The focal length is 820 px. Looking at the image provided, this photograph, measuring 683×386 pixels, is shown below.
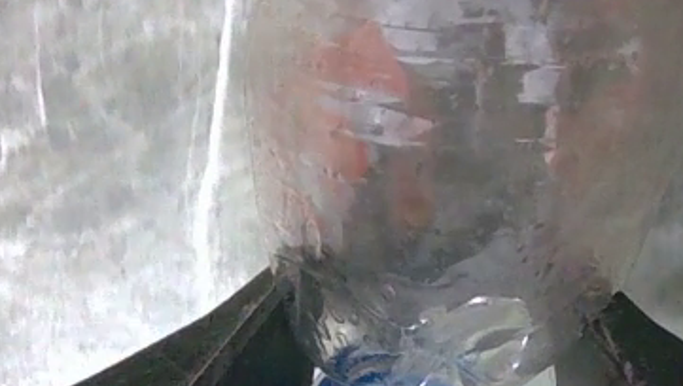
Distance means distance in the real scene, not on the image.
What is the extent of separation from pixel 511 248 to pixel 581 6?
0.03 meters

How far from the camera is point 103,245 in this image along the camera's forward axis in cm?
16.2

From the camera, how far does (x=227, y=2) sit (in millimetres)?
145

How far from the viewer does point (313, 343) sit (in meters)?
0.12

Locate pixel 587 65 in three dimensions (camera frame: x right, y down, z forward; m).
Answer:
(0.030, -0.016, 0.097)

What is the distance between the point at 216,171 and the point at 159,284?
0.03m

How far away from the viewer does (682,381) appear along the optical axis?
0.08m

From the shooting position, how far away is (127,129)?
0.507ft

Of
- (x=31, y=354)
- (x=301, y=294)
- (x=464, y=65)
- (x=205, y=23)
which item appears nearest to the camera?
(x=464, y=65)

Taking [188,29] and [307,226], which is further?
[188,29]

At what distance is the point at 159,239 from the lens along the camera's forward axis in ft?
0.53

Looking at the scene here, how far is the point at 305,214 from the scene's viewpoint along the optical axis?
113 millimetres

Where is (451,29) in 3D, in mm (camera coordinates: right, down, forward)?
(13, -20, 97)

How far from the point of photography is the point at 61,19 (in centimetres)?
15.1

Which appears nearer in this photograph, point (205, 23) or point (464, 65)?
point (464, 65)

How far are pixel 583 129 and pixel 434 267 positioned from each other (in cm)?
2.7

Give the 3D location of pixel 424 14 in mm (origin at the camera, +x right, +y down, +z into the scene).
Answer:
(10, -21, 97)

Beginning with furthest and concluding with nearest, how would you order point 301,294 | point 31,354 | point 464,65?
point 31,354
point 301,294
point 464,65

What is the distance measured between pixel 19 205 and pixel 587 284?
106mm

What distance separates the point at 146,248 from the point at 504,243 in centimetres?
7.9

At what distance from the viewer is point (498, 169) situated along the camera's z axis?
0.10 metres

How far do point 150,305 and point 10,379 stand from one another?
1.32 inches

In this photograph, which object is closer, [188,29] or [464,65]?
[464,65]
